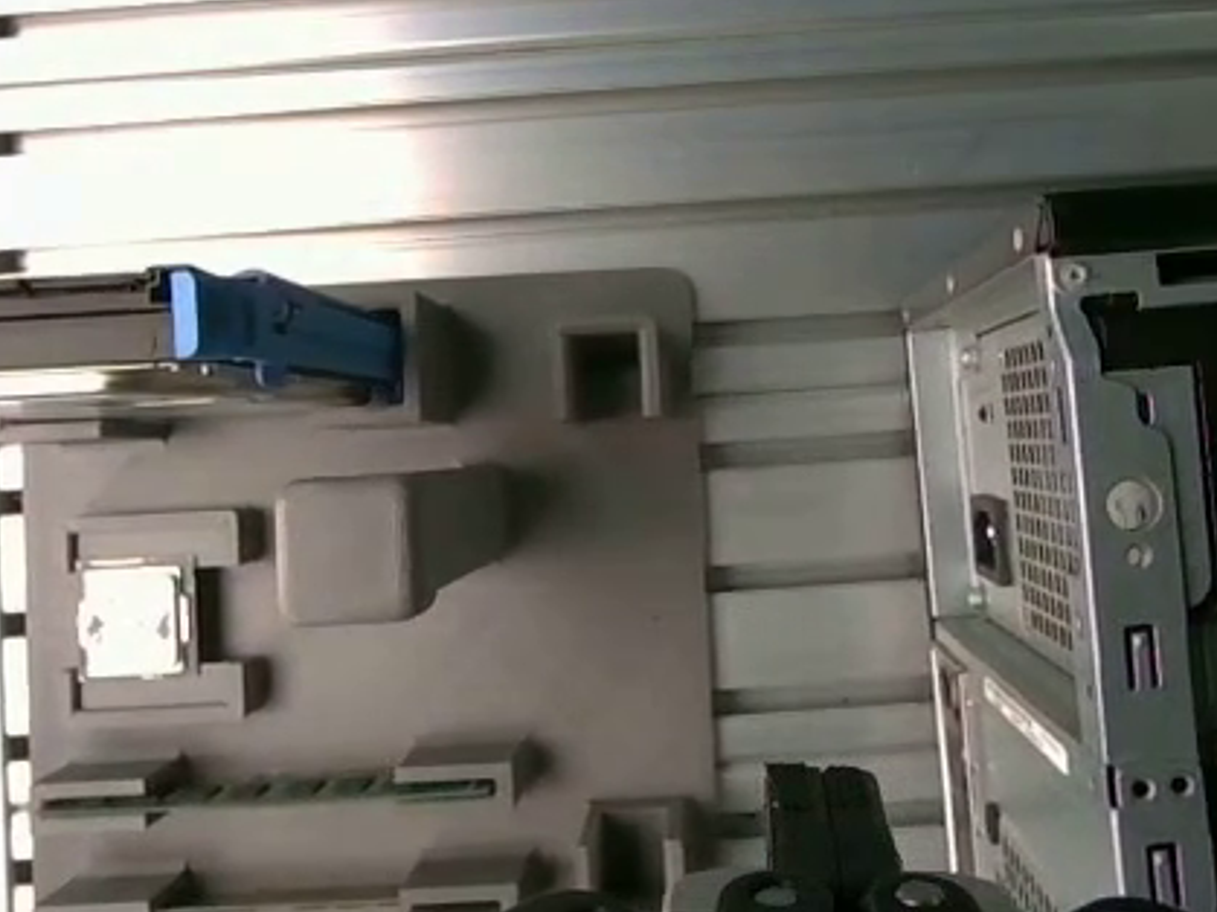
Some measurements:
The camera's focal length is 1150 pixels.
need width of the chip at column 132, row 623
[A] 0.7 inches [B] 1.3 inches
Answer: B
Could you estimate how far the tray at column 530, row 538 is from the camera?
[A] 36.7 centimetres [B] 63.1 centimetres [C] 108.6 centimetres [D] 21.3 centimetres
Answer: A
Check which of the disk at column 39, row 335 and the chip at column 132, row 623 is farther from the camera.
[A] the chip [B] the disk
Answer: A
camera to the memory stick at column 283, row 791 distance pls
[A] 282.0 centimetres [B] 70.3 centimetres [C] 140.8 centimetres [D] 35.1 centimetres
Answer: D
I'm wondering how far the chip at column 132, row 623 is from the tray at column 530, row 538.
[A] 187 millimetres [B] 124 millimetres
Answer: B
